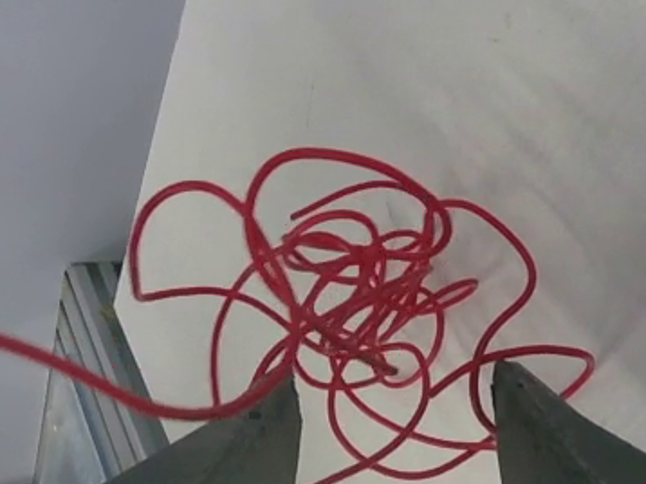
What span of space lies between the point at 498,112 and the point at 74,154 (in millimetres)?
339

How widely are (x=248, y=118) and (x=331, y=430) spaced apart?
0.128 m

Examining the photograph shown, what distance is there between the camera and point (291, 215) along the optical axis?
0.871ft

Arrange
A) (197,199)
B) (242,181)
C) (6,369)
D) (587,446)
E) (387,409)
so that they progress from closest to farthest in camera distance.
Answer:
1. (587,446)
2. (387,409)
3. (242,181)
4. (197,199)
5. (6,369)

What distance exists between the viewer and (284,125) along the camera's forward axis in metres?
0.266

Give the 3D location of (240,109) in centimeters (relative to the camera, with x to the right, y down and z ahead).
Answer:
(-3.2, -5.3, 29.4)

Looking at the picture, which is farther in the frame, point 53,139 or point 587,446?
point 53,139

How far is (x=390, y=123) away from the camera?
0.703ft

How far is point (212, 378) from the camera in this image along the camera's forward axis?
33.2 centimetres

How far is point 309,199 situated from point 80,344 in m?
0.314

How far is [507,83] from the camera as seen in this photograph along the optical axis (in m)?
0.175

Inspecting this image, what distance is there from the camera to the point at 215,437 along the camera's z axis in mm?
101

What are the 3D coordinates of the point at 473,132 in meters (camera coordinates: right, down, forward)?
(0.040, -0.029, 0.186)

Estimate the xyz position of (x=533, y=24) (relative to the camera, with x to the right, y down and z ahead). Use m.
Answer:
(0.050, -0.052, 0.168)

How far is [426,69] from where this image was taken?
0.656ft

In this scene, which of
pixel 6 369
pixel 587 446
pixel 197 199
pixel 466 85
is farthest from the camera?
pixel 6 369

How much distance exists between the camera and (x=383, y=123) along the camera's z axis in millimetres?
218

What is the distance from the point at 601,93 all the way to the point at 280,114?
0.140m

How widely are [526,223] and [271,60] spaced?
13.7 cm

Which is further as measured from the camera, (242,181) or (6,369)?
(6,369)

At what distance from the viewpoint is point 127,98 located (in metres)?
0.442

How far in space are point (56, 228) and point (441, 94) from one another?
0.359 m

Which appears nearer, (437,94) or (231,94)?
(437,94)
